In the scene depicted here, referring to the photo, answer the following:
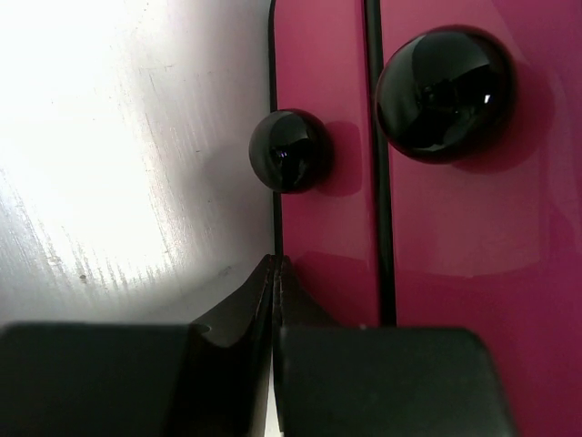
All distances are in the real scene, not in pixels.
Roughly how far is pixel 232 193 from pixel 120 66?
0.203 ft

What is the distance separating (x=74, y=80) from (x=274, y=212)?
0.090 m

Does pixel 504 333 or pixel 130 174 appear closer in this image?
pixel 504 333

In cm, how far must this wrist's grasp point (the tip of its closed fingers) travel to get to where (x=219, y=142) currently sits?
5.6

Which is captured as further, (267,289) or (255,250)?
(255,250)

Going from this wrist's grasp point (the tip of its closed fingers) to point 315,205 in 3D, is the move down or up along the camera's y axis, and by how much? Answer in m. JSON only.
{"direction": "up", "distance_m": 0.023}

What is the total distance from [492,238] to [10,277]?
13.2cm

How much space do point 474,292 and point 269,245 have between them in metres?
0.094

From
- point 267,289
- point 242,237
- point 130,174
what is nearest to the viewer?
point 267,289

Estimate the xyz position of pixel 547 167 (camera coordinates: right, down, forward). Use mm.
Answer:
(53, -12, 72)

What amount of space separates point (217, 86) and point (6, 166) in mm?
82

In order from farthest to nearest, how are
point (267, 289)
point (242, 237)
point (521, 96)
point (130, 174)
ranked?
1. point (242, 237)
2. point (130, 174)
3. point (267, 289)
4. point (521, 96)

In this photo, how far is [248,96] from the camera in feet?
0.524

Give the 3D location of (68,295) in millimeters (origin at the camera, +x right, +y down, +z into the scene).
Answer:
(-71, 23, 113)

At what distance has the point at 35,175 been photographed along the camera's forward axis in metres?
0.109

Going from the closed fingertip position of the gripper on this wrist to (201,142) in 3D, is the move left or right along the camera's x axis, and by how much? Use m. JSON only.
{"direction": "left", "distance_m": 0.030}

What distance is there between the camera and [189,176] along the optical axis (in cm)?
14.1

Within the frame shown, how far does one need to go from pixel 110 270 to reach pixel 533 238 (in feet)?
0.402

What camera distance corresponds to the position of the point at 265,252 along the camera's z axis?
0.160 m

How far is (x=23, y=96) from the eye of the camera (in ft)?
0.356

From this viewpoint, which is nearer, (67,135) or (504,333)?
(504,333)

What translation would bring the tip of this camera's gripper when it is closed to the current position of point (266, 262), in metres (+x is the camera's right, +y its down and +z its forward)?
(-0.003, -0.002, -0.017)

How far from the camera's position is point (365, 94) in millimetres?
112

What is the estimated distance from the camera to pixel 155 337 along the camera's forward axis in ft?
0.108

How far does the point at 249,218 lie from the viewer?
0.513 ft

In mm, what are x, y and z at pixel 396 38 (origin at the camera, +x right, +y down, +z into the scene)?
(30, -53, 101)

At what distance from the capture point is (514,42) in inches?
3.02
